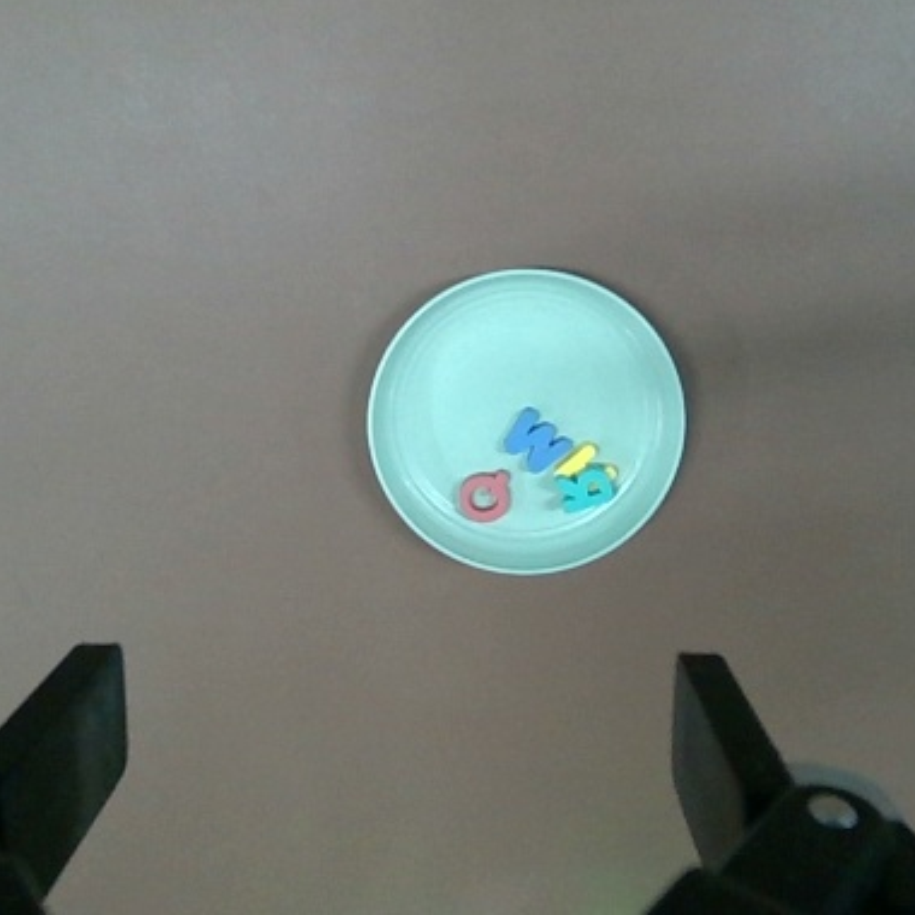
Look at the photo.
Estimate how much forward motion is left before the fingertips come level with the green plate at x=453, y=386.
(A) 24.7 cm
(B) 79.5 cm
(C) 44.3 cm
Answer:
(C)
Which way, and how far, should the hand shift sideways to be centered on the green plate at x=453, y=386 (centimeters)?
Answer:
Right by 0.5 cm.
